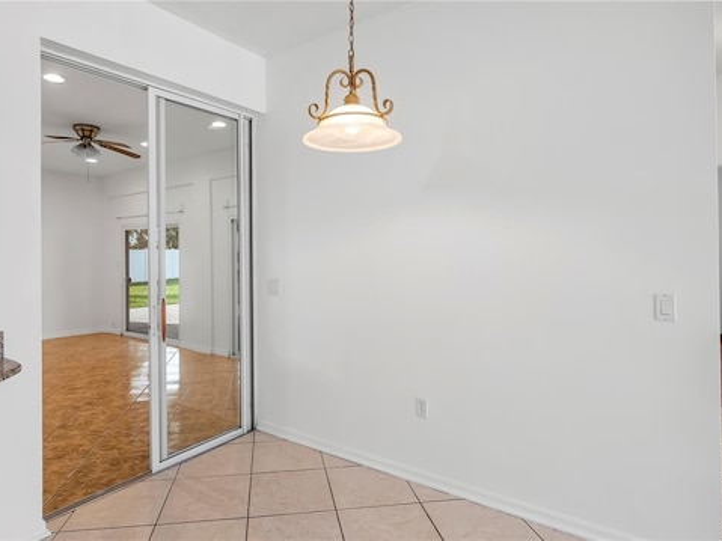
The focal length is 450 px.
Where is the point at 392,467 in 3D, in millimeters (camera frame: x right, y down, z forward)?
(191, 1251, 2856)

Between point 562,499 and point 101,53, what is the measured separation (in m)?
3.36

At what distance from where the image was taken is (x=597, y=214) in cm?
227

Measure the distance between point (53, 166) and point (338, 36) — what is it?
6193 millimetres

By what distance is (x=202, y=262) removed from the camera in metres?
3.12

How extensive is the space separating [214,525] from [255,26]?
3.00 m

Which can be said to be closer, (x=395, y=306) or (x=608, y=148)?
(x=608, y=148)

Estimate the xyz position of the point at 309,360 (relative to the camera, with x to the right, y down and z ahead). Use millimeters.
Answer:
(-382, 660, 3232)

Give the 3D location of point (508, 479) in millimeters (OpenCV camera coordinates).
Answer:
(788, 1134, 2497)

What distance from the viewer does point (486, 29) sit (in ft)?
8.32

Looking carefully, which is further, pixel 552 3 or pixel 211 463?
pixel 211 463

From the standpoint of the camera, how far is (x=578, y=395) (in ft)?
7.63

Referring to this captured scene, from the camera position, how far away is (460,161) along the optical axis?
2608mm

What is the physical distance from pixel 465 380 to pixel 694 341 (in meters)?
1.06

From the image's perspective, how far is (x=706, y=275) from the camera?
2056mm

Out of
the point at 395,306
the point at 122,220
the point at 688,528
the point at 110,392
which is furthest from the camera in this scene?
the point at 122,220

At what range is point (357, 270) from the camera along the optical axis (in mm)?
2977

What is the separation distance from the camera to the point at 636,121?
2178 mm

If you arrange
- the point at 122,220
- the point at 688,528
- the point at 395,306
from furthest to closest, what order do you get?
the point at 122,220 → the point at 395,306 → the point at 688,528

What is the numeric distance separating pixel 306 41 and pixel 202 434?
292 centimetres

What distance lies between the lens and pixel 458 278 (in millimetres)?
2619

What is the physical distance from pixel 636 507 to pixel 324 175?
8.21ft

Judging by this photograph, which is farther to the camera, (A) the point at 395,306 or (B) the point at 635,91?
(A) the point at 395,306
